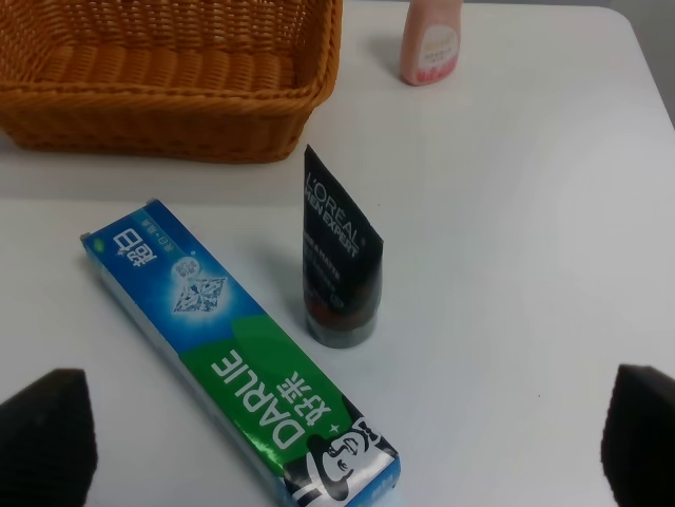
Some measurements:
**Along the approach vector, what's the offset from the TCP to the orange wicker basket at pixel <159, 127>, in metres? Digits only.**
0.366

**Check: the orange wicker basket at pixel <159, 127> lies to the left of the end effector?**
Yes.

